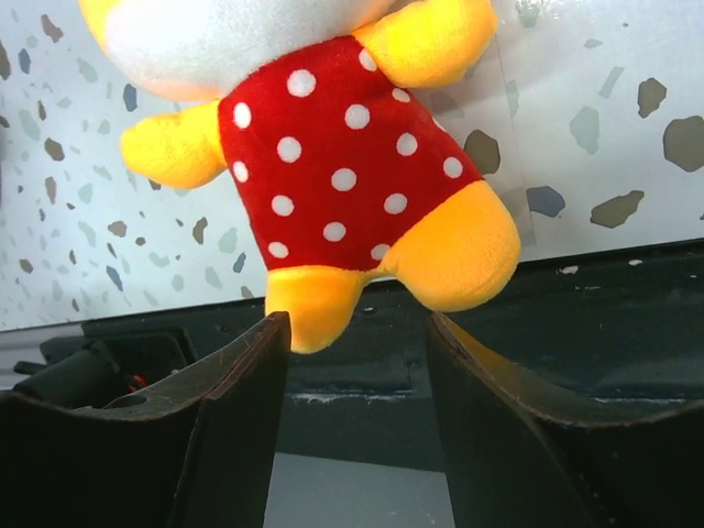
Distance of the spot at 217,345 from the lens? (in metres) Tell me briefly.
Seen from the camera, the spot at 217,345 lies at a depth of 0.296 m.
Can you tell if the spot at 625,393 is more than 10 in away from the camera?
No.
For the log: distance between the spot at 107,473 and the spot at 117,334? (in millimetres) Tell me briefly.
The spot at 107,473 and the spot at 117,334 sit about 336 mm from each other.
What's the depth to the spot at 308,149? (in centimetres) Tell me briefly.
Seen from the camera, the spot at 308,149 lies at a depth of 13.8 cm.
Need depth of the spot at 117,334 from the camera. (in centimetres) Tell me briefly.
Relative to the camera, the spot at 117,334 sits at a depth of 34.1 cm.
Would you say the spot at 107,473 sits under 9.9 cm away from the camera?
Yes.
